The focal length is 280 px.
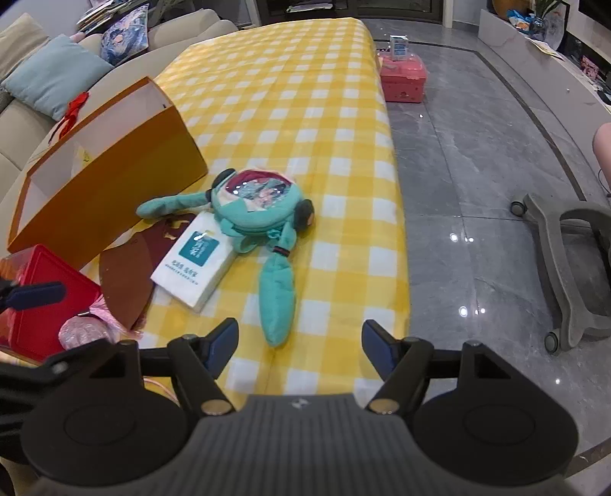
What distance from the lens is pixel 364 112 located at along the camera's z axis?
384mm

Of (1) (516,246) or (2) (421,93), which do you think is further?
(2) (421,93)

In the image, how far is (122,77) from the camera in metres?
0.775

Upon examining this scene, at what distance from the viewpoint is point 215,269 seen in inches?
10.62

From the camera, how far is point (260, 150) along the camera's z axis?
0.370m

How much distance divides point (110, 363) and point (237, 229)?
20.9 cm

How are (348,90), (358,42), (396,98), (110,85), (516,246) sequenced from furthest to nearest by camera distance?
(396,98), (110,85), (516,246), (358,42), (348,90)

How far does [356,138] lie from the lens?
0.354m

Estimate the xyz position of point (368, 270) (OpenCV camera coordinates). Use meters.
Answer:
(0.062, 0.011, 0.260)

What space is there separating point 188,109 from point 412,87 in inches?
36.18

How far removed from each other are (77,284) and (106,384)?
29.0cm

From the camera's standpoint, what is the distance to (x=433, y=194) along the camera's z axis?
785 mm

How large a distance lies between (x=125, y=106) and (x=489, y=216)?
944 mm

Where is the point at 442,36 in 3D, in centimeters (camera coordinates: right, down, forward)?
(108.3, -171.2, 150.3)

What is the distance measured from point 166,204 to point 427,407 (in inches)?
13.00

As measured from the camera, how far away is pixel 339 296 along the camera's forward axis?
25.1 centimetres

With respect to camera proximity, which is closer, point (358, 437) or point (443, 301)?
point (358, 437)

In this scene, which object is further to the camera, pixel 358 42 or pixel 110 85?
pixel 110 85

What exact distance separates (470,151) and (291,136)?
815mm

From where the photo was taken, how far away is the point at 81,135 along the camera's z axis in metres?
0.356

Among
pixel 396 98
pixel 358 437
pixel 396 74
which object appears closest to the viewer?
pixel 358 437

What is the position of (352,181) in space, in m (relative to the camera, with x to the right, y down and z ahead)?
(0.058, -0.088, 0.317)

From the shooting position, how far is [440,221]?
73.5cm
